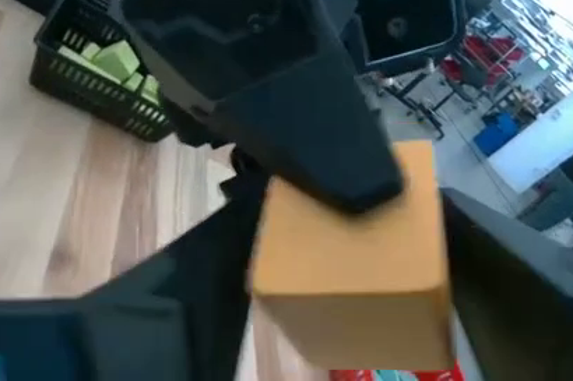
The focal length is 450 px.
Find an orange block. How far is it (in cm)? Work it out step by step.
Pixel: (348, 274)
Edges: (251, 268), (447, 254)
Apparent span = √((447 − 251)² + (268 − 254)²) = 196 px
True span ≈ 3.0 cm
Distance = focal length × true span / apparent span = 450 × 3.0 / 196 = 6.9 cm
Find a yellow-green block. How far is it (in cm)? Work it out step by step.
Pixel: (116, 59)
Edges: (105, 47), (131, 74)
Apparent span = √((131 − 105)² + (74 − 47)²) = 37 px
True span ≈ 3.7 cm
Distance = focal length × true span / apparent span = 450 × 3.7 / 37 = 45.0 cm
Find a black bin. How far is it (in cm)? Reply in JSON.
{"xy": [78, 25], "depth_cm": 46.5}
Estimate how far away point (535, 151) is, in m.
4.50
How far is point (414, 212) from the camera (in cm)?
7.5
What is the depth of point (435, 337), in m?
0.07
